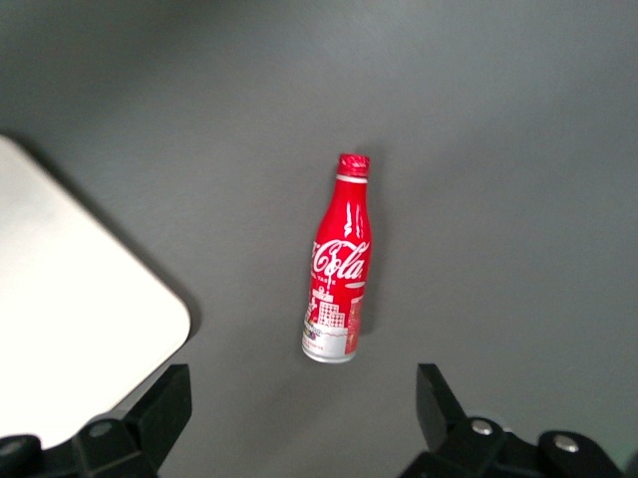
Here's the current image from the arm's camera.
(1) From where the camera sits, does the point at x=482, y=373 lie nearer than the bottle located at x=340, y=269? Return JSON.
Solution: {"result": false}
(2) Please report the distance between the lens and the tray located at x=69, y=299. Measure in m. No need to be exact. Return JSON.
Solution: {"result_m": 0.37}
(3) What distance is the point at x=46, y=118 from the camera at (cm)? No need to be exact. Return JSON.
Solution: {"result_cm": 34}
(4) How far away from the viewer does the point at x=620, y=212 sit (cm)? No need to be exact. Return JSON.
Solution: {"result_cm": 37}
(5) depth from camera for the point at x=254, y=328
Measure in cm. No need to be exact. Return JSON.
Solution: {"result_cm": 38}
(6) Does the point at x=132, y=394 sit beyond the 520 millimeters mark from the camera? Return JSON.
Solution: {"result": false}
